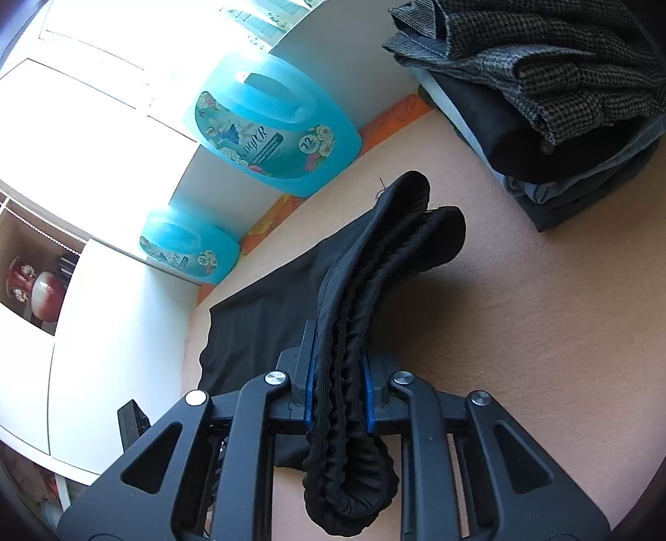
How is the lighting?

Bright light washes out the upper left, while the dark clothes remain clearly visible.

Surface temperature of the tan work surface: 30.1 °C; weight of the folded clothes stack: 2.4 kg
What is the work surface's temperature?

The work surface's temperature is 30.1 °C.

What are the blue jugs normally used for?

They look like laundry product bottles, normally used to hold and pour liquid for washing clothes.

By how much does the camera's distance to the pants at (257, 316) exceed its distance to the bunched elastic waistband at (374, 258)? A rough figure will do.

About 23 cm.

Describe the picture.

A black gripper holds a folded black garment over a tan surface, with a stack of folded clothes and two blue bottles nearby.

